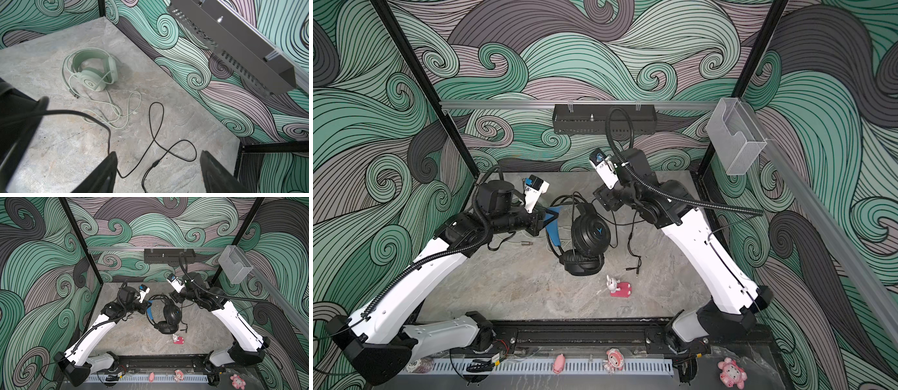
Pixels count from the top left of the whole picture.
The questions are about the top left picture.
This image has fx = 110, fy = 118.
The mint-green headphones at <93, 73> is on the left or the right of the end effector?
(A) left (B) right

(A)

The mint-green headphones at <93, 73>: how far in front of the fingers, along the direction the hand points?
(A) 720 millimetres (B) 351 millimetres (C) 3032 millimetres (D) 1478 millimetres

(B)

